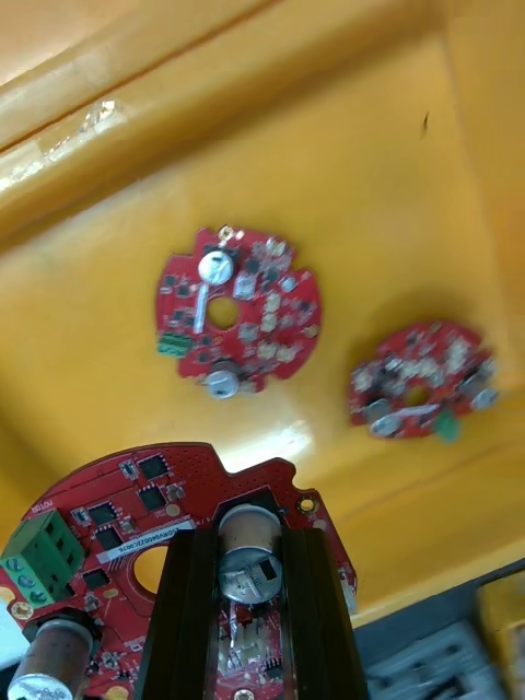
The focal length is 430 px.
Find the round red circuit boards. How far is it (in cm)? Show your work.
Location: (275, 318)
Opposite edges: (156, 318), (320, 303)
Apparent span = sqrt((320 - 156)**2 + (318 - 303)**2) = 165 px
Actual span ~ 9.0 cm
Depth = focal length * actual span / apparent span = 430 * 9.0 / 165 = 23.5 cm
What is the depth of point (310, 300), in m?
0.230
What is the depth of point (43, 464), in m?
0.269
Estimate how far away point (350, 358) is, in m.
0.261
